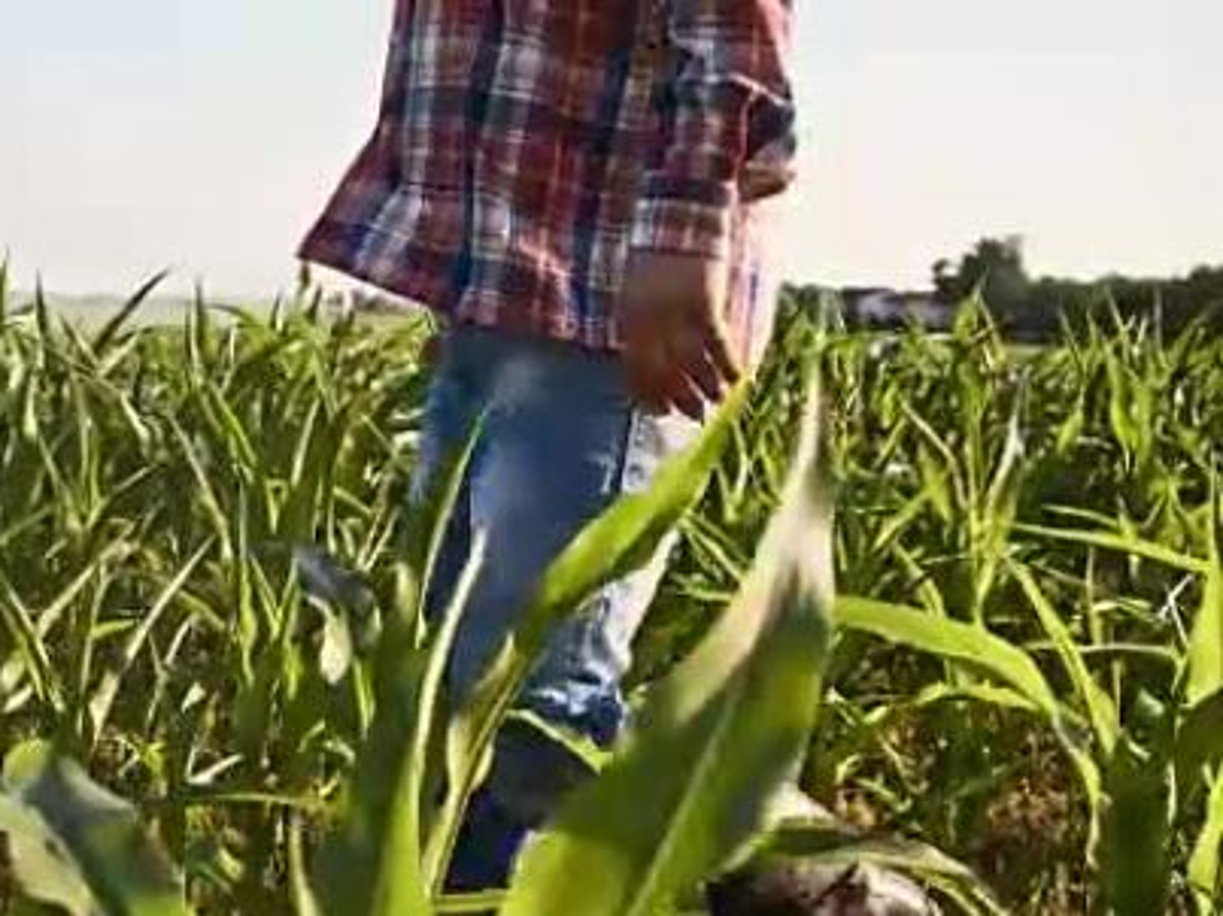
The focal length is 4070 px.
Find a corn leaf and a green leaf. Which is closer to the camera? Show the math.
Corn leaf: pixel (951, 647), depth ≈ 351.8 cm
Green leaf: pixel (572, 589), depth ≈ 300.2 cm
Compare the depths: 300.2 < 351.8
Answer: green leaf
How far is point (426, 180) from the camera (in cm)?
418.6
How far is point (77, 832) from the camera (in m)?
2.66
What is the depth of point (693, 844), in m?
2.58
